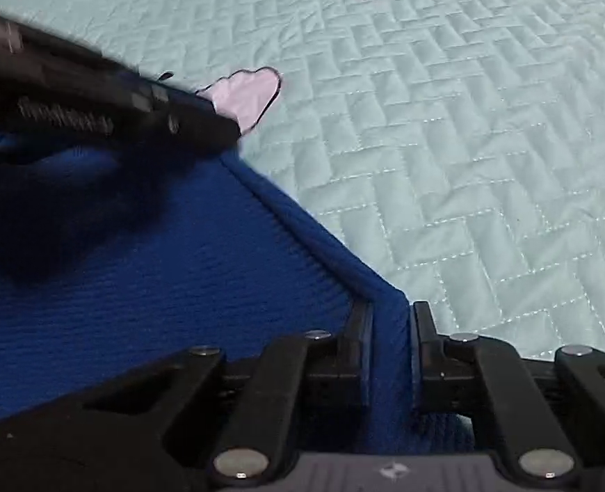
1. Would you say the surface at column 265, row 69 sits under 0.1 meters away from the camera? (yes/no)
No.
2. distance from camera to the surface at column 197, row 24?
About 32 centimeters.
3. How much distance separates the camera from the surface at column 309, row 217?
About 19 centimeters.
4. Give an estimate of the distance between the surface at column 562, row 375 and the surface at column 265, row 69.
About 23 centimeters.
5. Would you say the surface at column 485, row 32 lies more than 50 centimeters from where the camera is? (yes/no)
No.
